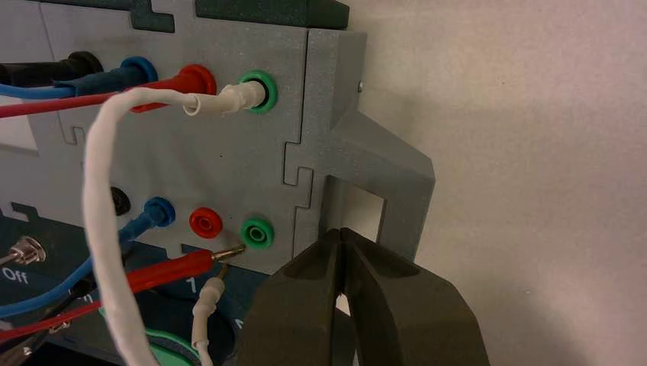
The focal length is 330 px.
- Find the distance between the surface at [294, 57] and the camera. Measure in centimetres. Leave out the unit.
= 10
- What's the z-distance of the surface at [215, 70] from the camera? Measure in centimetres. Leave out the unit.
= 11
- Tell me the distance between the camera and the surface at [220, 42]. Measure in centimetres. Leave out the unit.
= 10
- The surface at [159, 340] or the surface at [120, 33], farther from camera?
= surface at [159, 340]
